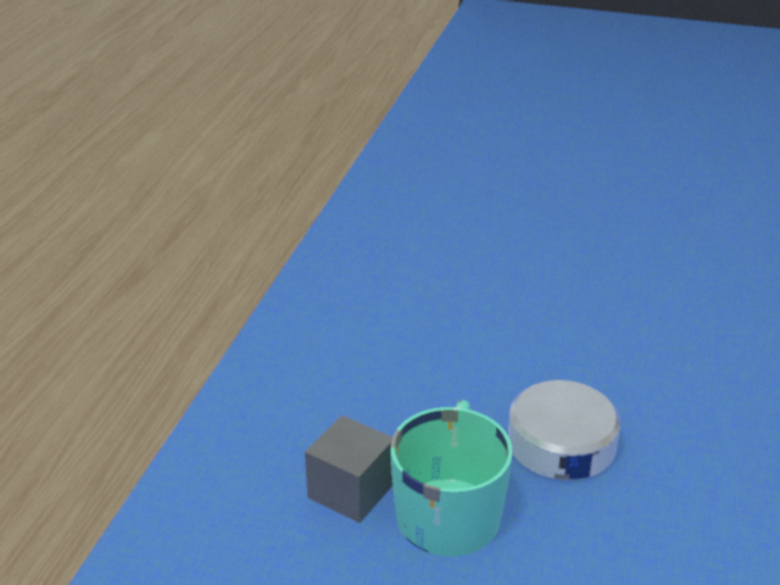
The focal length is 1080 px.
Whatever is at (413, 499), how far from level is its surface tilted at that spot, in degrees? around 87 degrees
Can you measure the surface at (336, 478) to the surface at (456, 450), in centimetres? around 9.4 centimeters
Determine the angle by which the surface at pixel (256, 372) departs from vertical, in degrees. around 90 degrees
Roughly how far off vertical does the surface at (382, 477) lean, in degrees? around 0 degrees
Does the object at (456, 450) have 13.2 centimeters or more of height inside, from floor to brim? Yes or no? no
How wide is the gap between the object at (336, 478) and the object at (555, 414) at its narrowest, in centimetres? around 9.6 centimeters
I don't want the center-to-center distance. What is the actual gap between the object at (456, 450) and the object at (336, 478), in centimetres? around 0.9 centimeters
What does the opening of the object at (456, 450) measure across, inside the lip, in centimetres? around 8.0 centimeters
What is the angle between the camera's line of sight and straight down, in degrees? around 55 degrees
